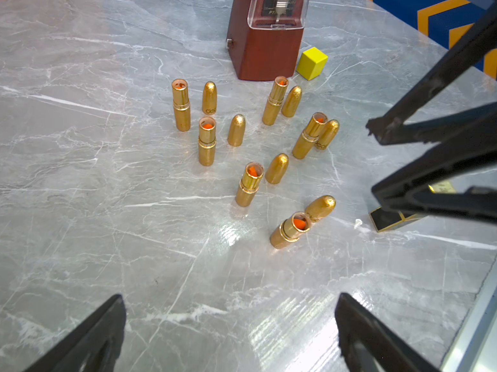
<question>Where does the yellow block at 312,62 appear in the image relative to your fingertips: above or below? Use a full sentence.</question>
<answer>The yellow block at 312,62 appears above the fingertips in the image.</answer>
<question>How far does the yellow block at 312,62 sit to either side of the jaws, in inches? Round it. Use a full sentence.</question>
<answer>To line the gripper up with the yellow block at 312,62, it needs to move 5 in to the right.</answer>
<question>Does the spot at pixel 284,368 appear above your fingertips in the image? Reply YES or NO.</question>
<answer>NO.</answer>
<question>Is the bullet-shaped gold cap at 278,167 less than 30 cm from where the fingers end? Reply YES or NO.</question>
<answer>YES</answer>
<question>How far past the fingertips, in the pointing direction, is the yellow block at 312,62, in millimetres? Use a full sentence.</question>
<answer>The yellow block at 312,62 lies ahead of the gripper tips, along the gripper axis, by 306 mm.</answer>
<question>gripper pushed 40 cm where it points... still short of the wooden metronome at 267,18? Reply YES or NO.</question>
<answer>NO</answer>
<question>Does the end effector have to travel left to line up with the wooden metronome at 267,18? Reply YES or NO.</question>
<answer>NO</answer>
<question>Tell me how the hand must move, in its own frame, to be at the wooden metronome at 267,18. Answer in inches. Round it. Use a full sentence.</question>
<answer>The hand-frame displacement from the fingertips to the wooden metronome at 267,18 is 2 in to the right, 6 in up and 11 in forward.</answer>
